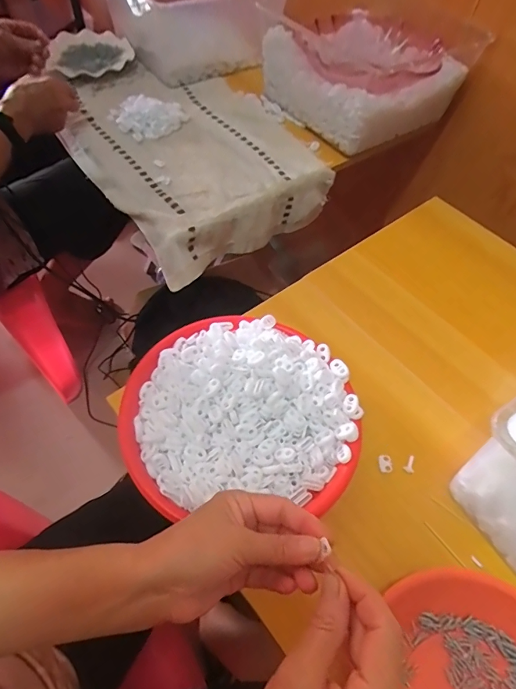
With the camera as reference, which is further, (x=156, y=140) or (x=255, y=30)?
(x=255, y=30)

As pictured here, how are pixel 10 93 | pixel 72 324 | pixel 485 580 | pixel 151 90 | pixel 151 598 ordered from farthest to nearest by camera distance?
pixel 72 324 → pixel 151 90 → pixel 10 93 → pixel 485 580 → pixel 151 598

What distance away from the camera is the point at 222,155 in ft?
2.302

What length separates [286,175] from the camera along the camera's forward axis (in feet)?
2.222

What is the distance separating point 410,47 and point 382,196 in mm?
281

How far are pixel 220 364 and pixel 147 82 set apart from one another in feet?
2.007

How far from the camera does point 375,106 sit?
2.135ft

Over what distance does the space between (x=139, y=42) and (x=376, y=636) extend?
0.970 metres

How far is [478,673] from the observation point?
1.157 feet

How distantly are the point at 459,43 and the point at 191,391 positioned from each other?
68.9cm

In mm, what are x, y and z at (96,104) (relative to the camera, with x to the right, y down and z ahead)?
(-276, -405, 720)

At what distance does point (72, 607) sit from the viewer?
0.875 feet

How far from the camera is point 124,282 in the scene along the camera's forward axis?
129.8cm

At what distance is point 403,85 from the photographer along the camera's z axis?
0.691m

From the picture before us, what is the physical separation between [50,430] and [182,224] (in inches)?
24.09

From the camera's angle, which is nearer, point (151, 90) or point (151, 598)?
point (151, 598)

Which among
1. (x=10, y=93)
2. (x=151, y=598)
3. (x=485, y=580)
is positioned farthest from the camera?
(x=10, y=93)

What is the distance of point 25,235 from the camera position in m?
0.673

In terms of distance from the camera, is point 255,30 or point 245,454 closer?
point 245,454

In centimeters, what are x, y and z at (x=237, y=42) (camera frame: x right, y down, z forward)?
(-3.7, -53.4, 76.8)

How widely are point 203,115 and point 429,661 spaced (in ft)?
2.608

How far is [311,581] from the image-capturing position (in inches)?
11.23

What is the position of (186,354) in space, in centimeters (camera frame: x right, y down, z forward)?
(-7.9, 1.1, 46.0)
